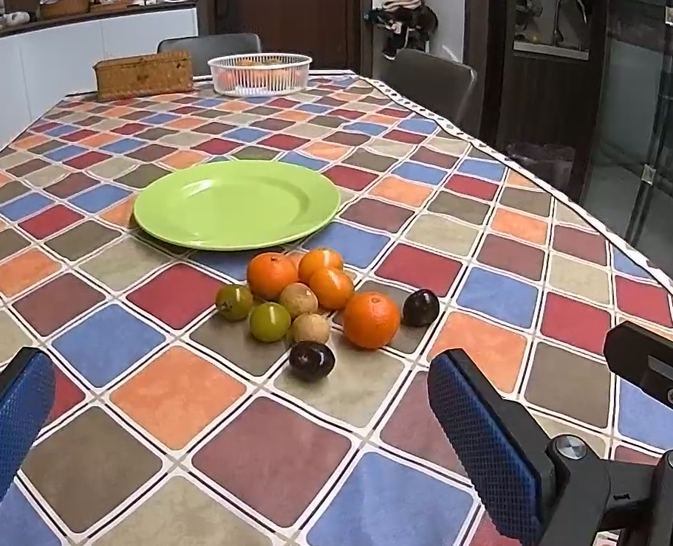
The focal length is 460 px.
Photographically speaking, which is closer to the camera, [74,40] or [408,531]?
[408,531]

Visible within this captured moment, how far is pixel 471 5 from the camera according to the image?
1812mm

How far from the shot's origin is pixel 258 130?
75.7cm

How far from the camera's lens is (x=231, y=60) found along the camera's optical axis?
3.603 feet

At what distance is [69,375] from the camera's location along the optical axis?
26.8 cm

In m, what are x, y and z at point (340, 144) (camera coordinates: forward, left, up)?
(0.702, -0.010, 0.201)

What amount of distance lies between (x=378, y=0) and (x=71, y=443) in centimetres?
263.5

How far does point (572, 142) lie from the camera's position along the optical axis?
240.4cm

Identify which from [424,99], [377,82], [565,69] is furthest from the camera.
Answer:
[565,69]

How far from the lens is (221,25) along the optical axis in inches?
88.60

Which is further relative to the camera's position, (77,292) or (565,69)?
(565,69)

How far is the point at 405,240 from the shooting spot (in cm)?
45.5

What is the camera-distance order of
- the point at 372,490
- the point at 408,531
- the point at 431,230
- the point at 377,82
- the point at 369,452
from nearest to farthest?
the point at 408,531, the point at 372,490, the point at 369,452, the point at 431,230, the point at 377,82

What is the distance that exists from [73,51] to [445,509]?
7.424 feet

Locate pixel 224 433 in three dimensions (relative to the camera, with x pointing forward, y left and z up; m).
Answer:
(0.252, 0.062, -0.096)

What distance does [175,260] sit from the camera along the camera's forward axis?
15.78 inches

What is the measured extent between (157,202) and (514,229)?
0.400 m

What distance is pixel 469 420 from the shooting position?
0.322ft

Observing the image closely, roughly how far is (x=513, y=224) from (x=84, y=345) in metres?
0.451

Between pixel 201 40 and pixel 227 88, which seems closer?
pixel 227 88

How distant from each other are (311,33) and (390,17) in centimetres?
54.5

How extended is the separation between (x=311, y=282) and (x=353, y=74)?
3.607ft

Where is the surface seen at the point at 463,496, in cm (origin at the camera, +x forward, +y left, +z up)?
(22.5, -7.5, -12.3)
